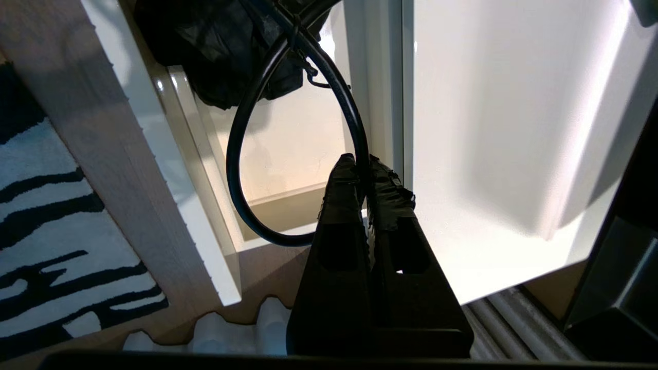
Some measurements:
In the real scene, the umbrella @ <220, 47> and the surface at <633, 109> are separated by 414 mm, point to point.
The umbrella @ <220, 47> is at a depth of 240 mm.
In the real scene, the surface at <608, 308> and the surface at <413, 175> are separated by 609 mm, point to point.
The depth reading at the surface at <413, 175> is 305 mm.
